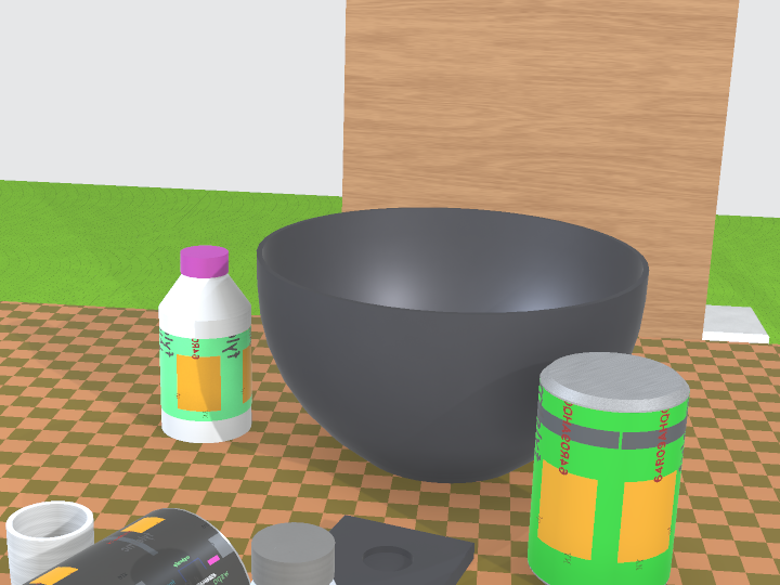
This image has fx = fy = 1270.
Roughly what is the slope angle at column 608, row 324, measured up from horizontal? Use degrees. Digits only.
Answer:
89
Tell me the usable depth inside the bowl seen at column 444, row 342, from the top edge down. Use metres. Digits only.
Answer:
0.13
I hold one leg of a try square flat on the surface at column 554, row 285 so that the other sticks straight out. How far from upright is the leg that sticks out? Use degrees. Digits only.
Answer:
77
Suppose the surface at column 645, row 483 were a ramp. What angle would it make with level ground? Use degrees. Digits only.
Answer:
90
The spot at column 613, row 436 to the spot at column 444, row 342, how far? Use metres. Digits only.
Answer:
0.11
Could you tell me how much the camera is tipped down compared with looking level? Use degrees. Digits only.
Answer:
17
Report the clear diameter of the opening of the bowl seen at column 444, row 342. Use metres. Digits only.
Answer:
0.23
